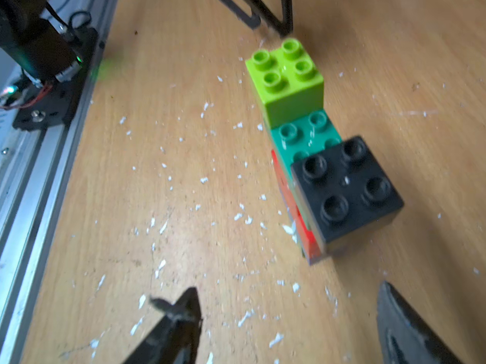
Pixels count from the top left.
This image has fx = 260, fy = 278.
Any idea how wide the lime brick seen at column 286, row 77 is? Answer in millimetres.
roughly 30 millimetres

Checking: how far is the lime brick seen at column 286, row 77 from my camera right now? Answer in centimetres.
roughly 12.6 centimetres

